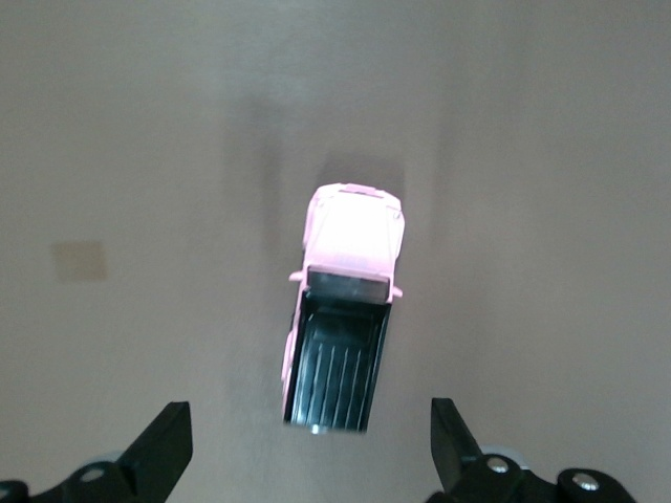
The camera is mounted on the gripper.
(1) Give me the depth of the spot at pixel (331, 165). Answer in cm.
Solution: 21.2 cm
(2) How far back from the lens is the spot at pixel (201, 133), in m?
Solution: 0.207 m
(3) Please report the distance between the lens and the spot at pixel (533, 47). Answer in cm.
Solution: 20.5 cm
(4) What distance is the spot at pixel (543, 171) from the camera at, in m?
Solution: 0.217 m
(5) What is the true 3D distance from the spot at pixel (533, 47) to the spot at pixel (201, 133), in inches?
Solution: 6.9 in
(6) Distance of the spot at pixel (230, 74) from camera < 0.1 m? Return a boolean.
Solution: False
